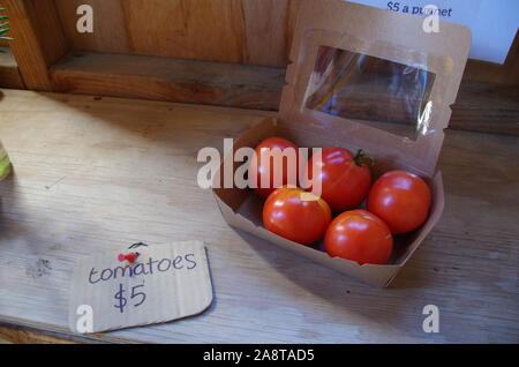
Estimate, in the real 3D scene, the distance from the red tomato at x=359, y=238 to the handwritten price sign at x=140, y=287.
201 mm
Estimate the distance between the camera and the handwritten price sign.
574 mm
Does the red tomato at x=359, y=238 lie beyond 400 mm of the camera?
yes
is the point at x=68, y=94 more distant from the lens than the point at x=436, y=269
yes
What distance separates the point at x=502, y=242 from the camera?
618 mm
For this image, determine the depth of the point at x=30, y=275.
587 mm
